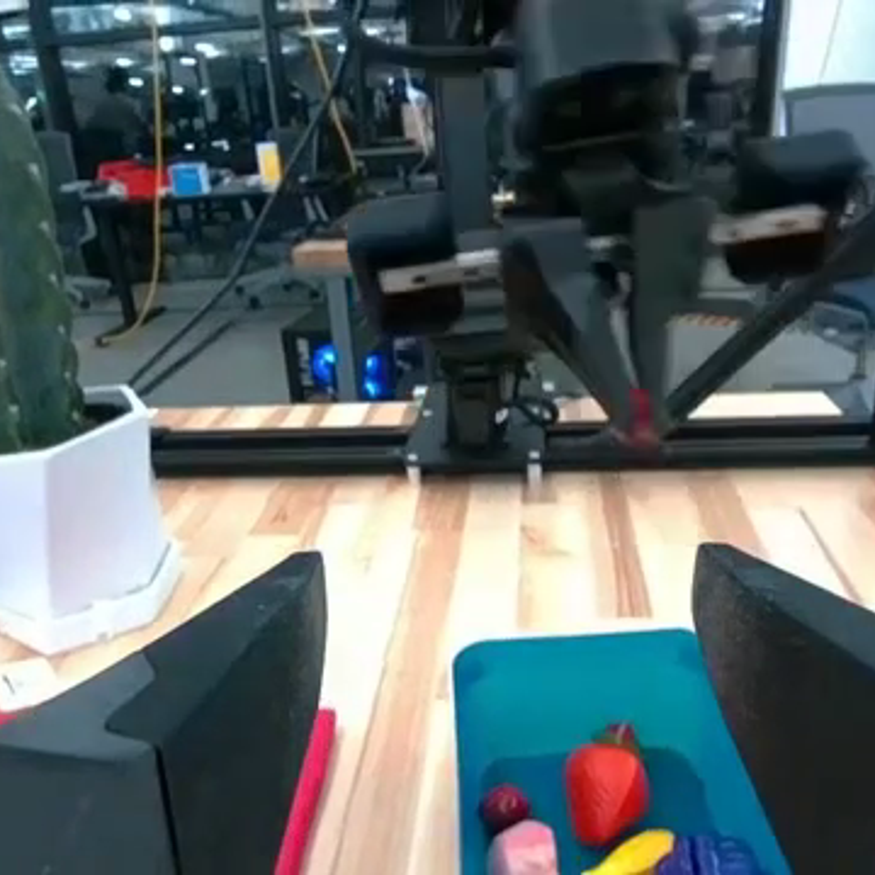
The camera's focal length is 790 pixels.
> How far away is the strawberry from the hand's fingertips? Round it.
Close to 28 cm.
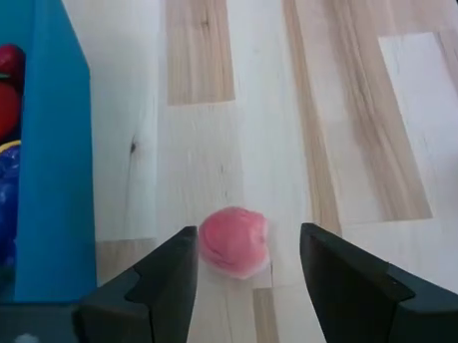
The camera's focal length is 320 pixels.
> How far away is the blue tub seen at (57, 150) from the hand's fingertips? Round it.
Close to 8 cm.
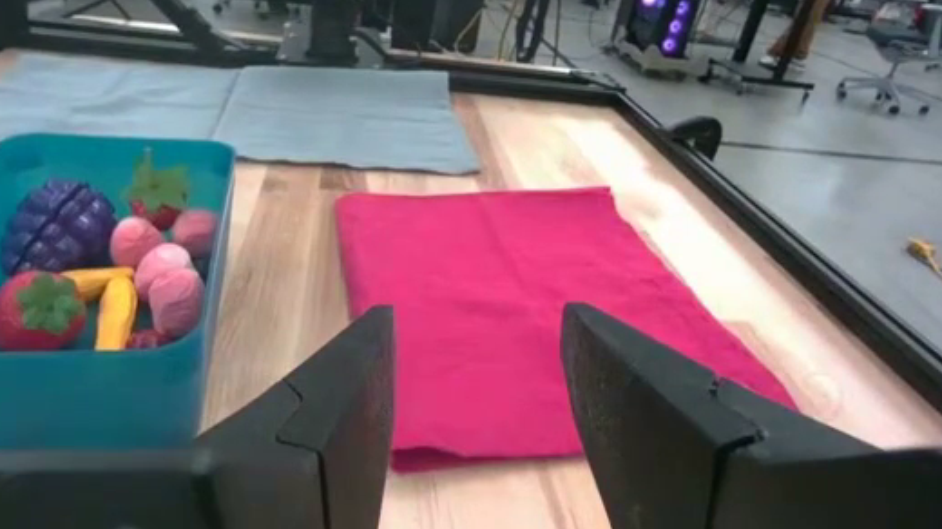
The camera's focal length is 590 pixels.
> How far away is the produce seen at (33, 310) from the hand's fingertips? Round it.
Close to 23 cm.
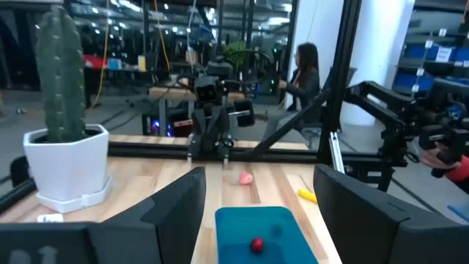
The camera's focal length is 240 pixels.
> How far away is the tupperware from the hand's fingertips? Round it.
Close to 33 cm.
